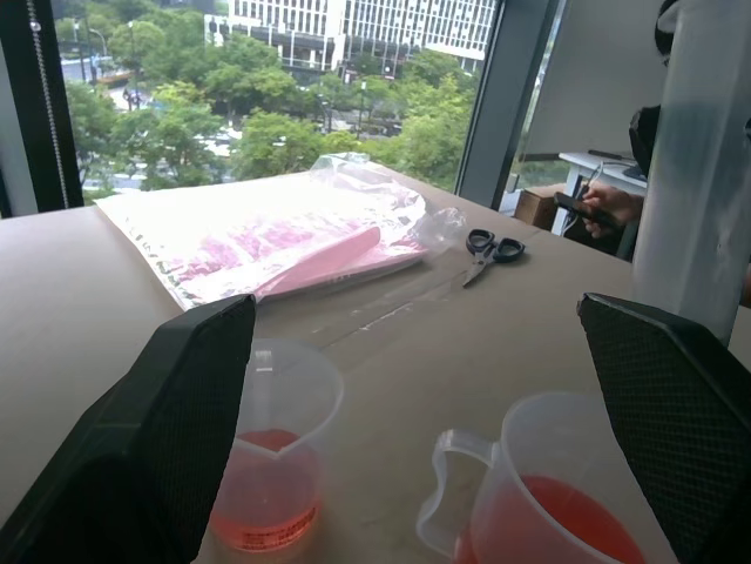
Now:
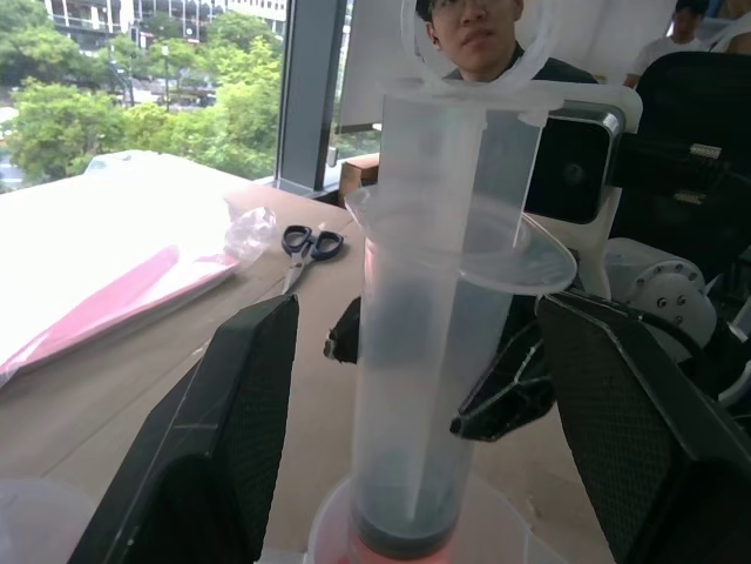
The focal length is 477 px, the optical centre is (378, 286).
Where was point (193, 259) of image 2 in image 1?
[390, 242]
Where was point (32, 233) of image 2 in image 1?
[268, 209]
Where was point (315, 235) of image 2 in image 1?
[497, 240]
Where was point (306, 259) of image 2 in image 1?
[488, 259]
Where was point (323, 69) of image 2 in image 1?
[514, 96]
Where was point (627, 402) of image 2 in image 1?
on the gripper
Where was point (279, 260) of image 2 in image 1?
[462, 256]
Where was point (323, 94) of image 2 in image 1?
[512, 123]
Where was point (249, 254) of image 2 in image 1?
[437, 246]
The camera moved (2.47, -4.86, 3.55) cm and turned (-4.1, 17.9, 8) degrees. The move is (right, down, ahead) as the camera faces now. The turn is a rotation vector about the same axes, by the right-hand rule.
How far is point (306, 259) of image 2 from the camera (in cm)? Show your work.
Match in image 1: (488, 259)
Lens distortion: small
With the camera's turn undone = (488, 259) rotated by (4.1, -17.9, -8) degrees = (331, 221)
Parallax in y = 221 - 259 = -38 px
Pixels from centre = 221 - 286 = -65 px
Depth = (focal length × move down - pixels from centre × move ahead) / parallax = (477 × (-4.86) - (-65) × 3.55) / (-38) = (-2318.22 - (-230.75)) / (-38) = -2087.47 / (-38) = 54.9 cm
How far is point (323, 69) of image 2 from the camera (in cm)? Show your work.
Match in image 1: (514, 96)
Lens distortion: small
With the camera's turn undone = (514, 96) rotated by (4.1, -17.9, -8) degrees = (334, 55)
Parallax in y = 55 - 69 = -14 px
Pixels from centre = 55 - 286 = -231 px
Depth = (focal length × move down - pixels from centre × move ahead) / parallax = (477 × (-4.86) - (-231) × 3.55) / (-14) = (-2318.22 - (-820.05)) / (-14) = -1498.17 / (-14) = 107.0 cm
